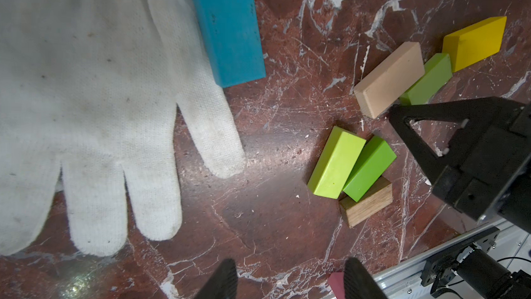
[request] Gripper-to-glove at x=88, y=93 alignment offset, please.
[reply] 4.2 inches to the left / 2.5 inches up.
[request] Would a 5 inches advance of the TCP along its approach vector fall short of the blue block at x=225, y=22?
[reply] No.
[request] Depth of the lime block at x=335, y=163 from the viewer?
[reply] Approximately 7.3 inches.
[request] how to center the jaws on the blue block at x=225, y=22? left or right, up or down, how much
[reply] 1.4 inches to the left / 3.7 inches up.
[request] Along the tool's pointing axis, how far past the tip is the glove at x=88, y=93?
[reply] Approximately 2.0 inches.
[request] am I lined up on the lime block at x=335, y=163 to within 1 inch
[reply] No.
